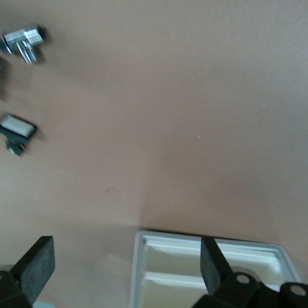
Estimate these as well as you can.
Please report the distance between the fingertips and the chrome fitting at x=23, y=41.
28.1 cm

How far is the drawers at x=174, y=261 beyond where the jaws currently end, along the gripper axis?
32.2 cm

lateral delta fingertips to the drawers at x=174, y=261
7.4 cm right

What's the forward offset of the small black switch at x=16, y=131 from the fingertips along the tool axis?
20.8 cm

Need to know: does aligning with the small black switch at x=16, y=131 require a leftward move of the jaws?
Yes

